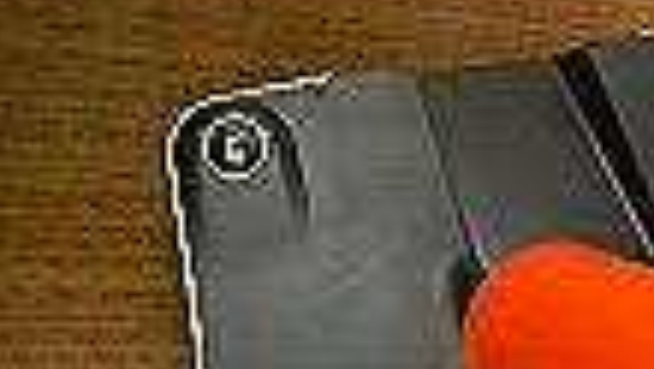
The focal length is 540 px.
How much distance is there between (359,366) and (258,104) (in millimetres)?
233

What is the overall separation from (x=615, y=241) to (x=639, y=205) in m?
0.04

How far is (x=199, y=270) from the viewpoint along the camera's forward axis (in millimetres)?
423

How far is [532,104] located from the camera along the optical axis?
1.804ft

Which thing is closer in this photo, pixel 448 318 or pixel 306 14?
pixel 448 318

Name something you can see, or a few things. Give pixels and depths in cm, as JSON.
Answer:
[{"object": "rounded orange bowl", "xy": [639, 348], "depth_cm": 10.7}]

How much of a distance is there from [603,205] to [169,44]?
496 millimetres

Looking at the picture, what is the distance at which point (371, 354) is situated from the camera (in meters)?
0.41

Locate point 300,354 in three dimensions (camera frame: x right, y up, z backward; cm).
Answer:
(-1.9, -12.6, -40.4)

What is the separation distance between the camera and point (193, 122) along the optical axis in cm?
46.6

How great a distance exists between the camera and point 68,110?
0.58m

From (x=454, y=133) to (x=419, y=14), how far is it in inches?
8.01

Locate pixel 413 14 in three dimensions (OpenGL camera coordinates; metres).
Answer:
(0.107, 0.209, -0.660)

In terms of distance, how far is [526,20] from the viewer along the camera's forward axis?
0.66 m

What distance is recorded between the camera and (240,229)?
0.43 m

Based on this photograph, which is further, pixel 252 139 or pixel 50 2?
pixel 50 2

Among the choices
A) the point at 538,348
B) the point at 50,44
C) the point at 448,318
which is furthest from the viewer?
the point at 50,44

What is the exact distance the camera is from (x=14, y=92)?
624mm
